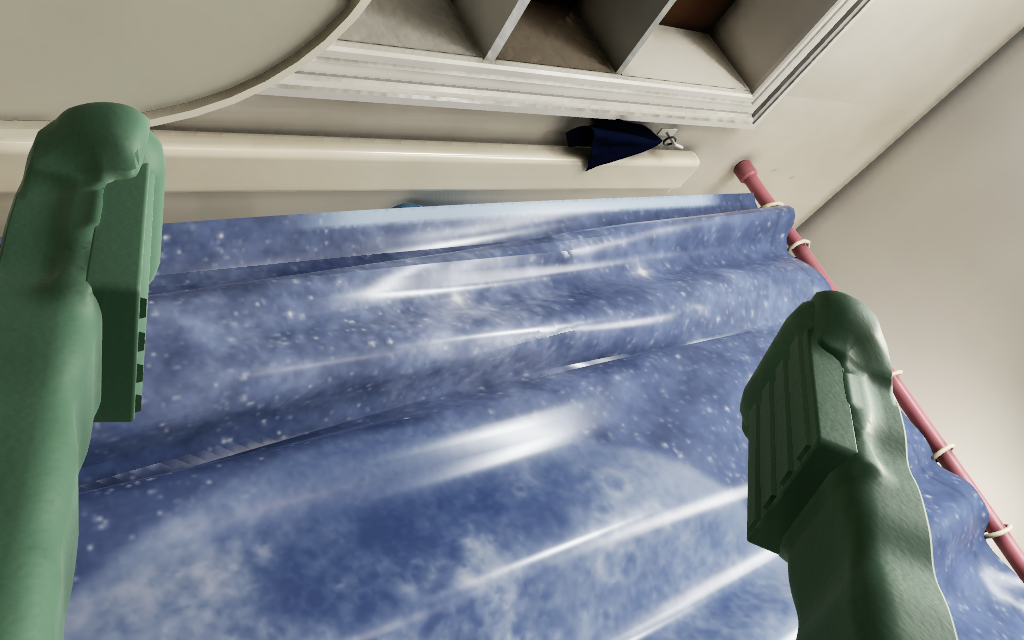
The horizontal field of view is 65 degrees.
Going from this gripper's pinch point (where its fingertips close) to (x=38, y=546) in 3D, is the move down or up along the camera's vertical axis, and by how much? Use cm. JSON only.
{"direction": "down", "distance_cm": 2.5}

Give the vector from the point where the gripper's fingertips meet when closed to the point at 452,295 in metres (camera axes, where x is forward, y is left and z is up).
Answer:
(0.865, 0.069, 0.023)

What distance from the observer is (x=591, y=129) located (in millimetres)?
1193

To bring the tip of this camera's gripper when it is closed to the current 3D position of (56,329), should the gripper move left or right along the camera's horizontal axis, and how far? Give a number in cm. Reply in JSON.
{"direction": "left", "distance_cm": 4.3}

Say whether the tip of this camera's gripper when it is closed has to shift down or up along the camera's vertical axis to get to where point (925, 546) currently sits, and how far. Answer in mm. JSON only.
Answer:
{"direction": "down", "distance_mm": 35}

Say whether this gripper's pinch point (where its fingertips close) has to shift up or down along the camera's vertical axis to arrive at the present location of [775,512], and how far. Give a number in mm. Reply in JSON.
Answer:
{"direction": "down", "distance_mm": 34}

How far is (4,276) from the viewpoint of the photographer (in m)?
0.089

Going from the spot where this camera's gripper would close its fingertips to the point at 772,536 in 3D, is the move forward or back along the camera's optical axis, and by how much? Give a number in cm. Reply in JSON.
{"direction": "back", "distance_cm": 1.9}

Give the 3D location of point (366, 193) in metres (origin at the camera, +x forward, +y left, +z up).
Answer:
(1.093, 0.196, 0.170)

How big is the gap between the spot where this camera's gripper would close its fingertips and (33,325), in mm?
69

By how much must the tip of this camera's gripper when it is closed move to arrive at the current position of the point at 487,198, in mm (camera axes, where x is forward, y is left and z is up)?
(1101, 33, 178)

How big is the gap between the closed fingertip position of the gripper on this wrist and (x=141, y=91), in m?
0.452

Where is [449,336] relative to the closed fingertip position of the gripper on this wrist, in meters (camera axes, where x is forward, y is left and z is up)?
(0.795, 0.067, -0.026)

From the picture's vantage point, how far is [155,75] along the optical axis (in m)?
0.499

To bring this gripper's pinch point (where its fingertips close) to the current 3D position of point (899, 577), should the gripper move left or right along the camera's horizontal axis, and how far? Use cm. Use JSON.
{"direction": "right", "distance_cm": 4.8}

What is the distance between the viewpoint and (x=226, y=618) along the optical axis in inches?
26.59

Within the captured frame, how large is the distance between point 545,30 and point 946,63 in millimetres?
941

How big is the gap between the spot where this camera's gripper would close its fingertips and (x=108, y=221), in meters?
0.058

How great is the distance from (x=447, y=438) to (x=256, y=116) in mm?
422

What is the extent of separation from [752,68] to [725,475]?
2.295ft
